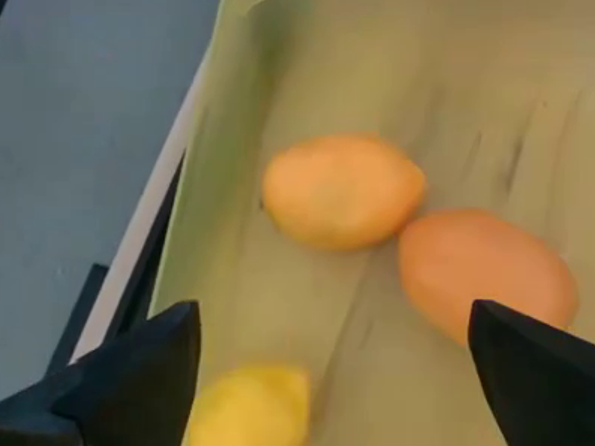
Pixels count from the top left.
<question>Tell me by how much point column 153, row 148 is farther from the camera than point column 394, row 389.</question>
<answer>approx. 1.040 metres</answer>
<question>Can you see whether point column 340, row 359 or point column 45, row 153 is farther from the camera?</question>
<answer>point column 45, row 153</answer>
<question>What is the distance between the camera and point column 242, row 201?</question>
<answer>approx. 0.270 metres</answer>
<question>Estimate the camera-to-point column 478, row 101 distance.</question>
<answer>approx. 0.263 metres</answer>
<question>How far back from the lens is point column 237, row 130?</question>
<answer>approx. 0.261 metres</answer>
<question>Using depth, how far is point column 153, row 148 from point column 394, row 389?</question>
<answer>approx. 1.158 metres</answer>
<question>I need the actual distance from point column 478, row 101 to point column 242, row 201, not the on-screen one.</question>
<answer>approx. 0.139 metres</answer>
